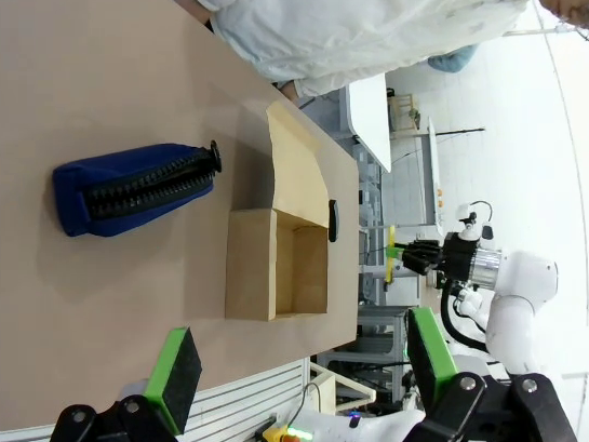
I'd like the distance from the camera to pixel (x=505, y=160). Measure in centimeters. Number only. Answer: 399.7
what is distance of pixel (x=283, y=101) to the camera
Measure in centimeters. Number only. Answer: 85.1
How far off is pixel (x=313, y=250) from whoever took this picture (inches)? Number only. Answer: 33.6
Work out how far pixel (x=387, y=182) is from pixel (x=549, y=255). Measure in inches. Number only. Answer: 80.6
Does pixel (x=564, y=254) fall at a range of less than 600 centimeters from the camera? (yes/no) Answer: yes
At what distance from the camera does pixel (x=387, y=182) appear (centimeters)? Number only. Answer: 438.9
